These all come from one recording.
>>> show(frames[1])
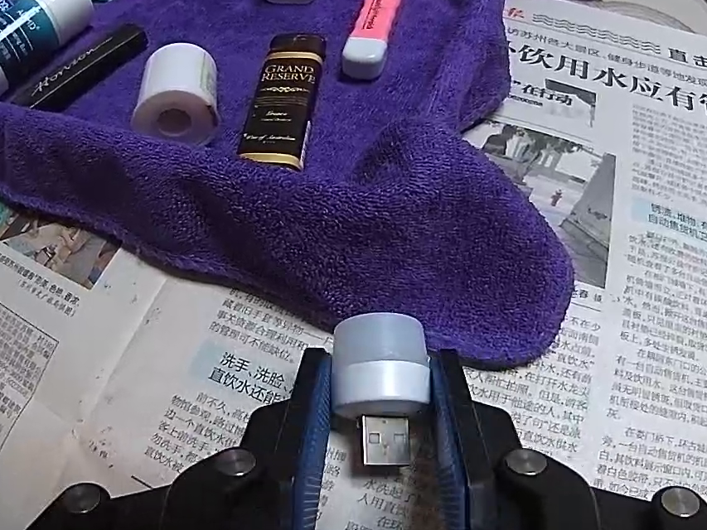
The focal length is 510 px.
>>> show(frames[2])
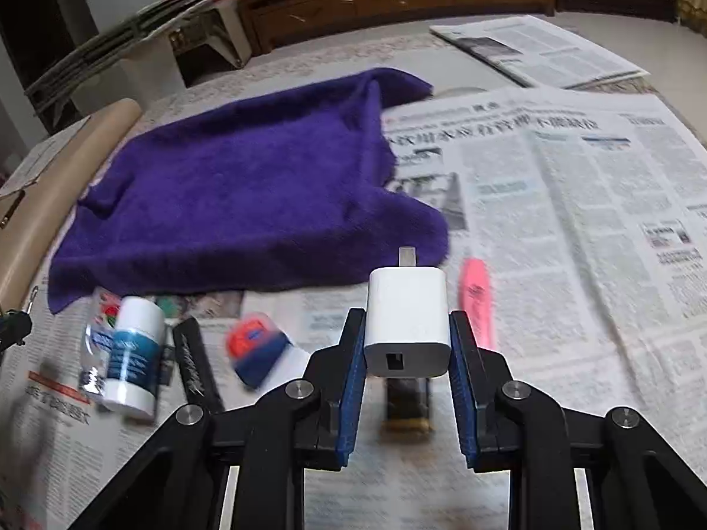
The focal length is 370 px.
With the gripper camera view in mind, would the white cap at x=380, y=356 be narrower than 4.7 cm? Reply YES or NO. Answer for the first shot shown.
YES

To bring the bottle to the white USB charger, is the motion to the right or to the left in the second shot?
right

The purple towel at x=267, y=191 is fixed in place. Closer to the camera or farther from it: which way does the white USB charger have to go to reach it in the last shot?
farther

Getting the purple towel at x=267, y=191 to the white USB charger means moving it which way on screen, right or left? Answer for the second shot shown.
right

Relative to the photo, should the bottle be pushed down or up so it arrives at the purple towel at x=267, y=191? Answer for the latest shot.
up

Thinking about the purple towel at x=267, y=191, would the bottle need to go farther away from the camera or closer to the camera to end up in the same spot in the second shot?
farther

